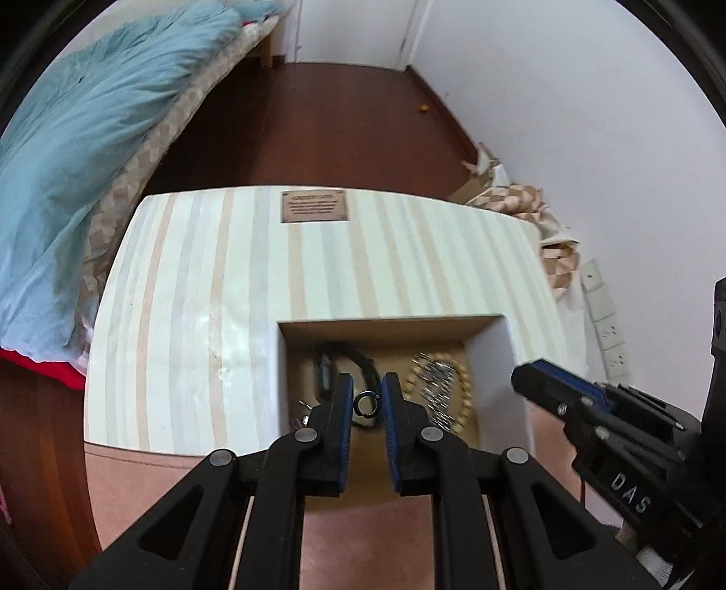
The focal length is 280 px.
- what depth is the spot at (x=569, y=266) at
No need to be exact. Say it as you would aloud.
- twenty-four inches
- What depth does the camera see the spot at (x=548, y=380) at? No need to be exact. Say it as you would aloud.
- five inches
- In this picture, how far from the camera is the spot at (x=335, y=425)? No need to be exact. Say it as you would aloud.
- three inches
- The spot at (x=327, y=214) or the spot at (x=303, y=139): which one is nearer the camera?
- the spot at (x=327, y=214)
